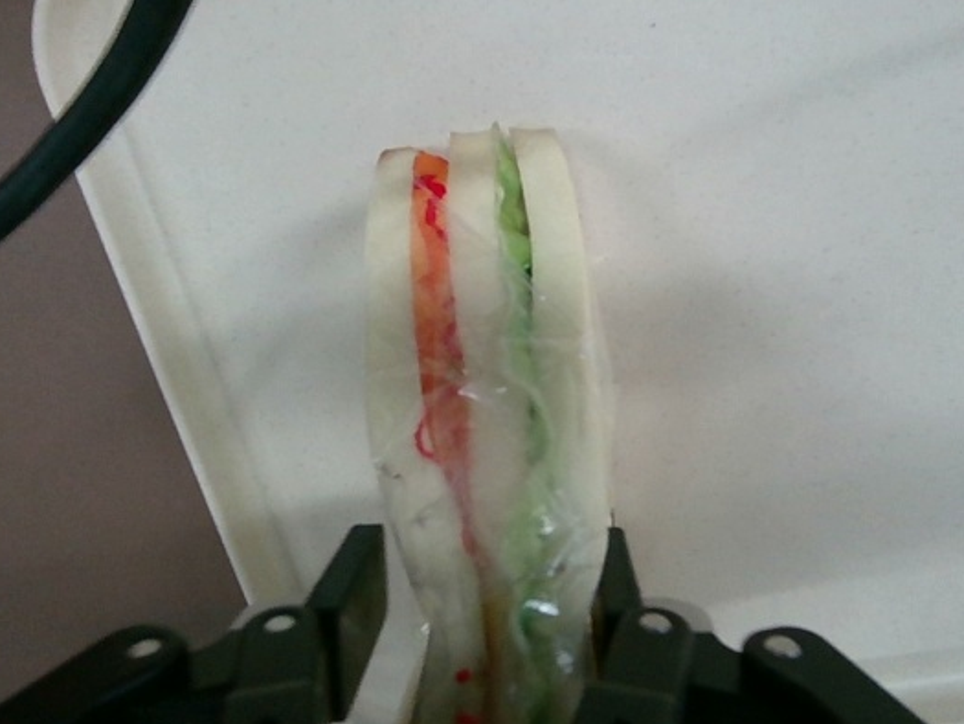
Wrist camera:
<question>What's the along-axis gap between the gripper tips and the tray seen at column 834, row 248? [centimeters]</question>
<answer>3.0 centimeters</answer>
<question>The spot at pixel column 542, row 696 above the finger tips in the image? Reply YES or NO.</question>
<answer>NO</answer>
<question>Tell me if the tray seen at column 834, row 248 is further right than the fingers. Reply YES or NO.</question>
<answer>YES</answer>
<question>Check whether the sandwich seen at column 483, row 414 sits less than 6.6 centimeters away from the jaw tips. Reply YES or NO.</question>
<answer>YES</answer>
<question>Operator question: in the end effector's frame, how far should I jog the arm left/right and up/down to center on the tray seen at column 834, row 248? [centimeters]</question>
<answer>right 8.7 centimeters, up 6.9 centimeters</answer>
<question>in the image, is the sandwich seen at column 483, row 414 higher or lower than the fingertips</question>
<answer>higher</answer>
